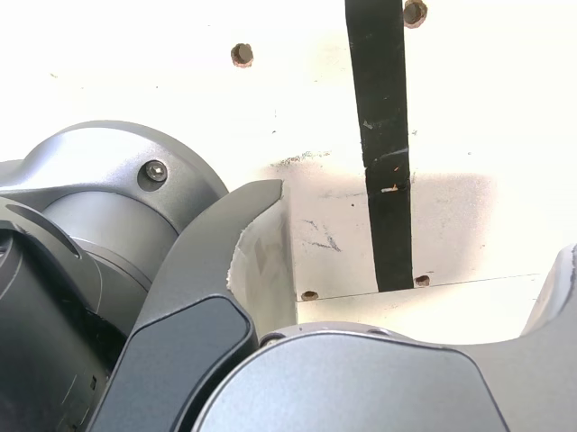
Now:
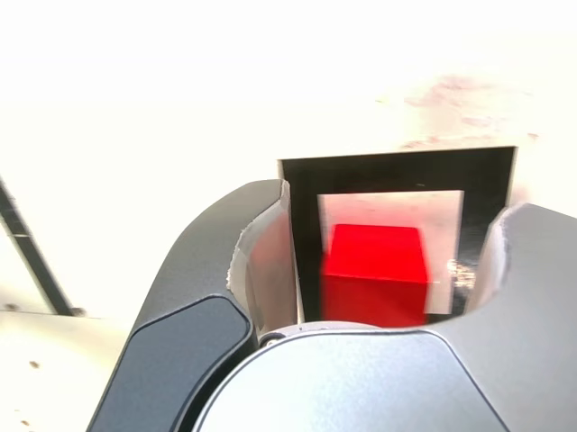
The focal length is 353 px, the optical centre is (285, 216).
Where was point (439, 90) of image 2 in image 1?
out of view
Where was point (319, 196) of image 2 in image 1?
out of view
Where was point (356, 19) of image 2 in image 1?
out of view
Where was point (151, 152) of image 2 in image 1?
out of view
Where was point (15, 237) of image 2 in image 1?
[378, 193]
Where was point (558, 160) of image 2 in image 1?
out of view
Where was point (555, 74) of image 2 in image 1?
out of view
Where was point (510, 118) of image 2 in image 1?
out of view
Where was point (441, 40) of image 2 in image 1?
out of view
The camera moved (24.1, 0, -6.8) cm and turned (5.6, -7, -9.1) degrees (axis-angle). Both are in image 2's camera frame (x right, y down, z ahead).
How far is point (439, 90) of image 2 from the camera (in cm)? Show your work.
In image 1: out of view, so can't triangulate
Depth ~ 13.4 cm
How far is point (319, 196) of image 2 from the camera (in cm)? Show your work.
In image 1: out of view, so can't triangulate
Depth ~ 16.7 cm
